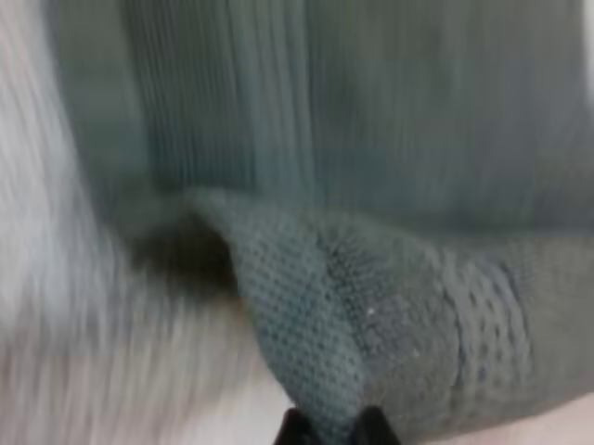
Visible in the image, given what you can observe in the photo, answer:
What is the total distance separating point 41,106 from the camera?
124mm

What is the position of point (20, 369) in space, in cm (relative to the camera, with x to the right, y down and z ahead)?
(-6.3, 3.0, 12.5)

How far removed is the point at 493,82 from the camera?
167 millimetres

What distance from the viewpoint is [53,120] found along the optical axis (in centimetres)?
12.6

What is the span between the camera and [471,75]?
0.161 meters

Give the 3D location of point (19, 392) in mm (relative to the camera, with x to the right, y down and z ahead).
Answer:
(-63, 35, 124)

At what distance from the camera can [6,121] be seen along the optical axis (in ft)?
0.389

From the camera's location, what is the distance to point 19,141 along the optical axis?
12.1cm

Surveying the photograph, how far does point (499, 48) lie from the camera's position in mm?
168

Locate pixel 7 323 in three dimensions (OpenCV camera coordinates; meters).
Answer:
(-0.064, 0.019, 0.122)

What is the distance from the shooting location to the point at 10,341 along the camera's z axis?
0.403 feet

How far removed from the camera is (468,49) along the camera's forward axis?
0.158m
